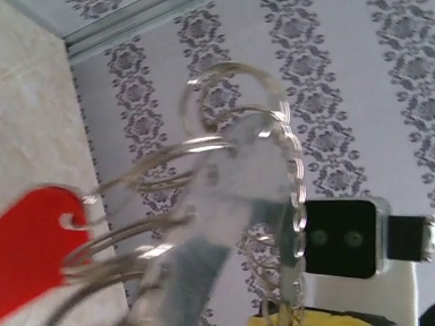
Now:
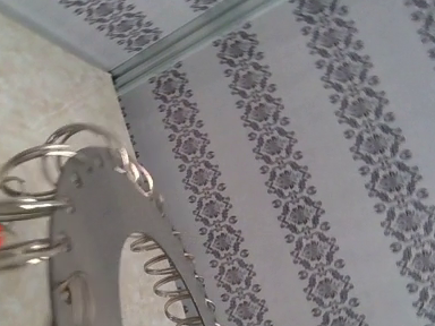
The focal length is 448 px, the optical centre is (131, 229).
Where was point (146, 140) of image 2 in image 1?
[97, 116]
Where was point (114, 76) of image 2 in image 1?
[68, 43]
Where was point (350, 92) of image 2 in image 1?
[307, 86]
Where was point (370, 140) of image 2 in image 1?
[322, 138]
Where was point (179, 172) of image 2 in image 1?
[129, 152]
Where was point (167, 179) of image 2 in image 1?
[116, 158]
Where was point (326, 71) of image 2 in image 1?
[286, 63]
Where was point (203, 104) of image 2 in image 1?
[159, 83]
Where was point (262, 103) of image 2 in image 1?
[219, 88]
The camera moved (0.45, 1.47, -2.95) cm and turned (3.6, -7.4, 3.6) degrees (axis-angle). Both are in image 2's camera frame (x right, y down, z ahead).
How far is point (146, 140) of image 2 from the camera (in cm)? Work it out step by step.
Match in image 1: (97, 116)
Lens distortion: small
With the camera's turn undone = (97, 116) rotated by (-3.6, 7.4, -3.6) degrees = (149, 146)
Shift in y = 146 - 140 = 6 px, too small to triangulate
Depth by eye: about 83.3 cm
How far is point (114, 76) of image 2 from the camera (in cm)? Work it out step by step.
Match in image 1: (68, 43)
Lens distortion: small
With the camera's turn undone = (68, 43) rotated by (-3.6, 7.4, -3.6) degrees = (117, 79)
Shift in x = 117 - 114 = 3 px, too small to triangulate
Depth by eye: about 83.8 cm
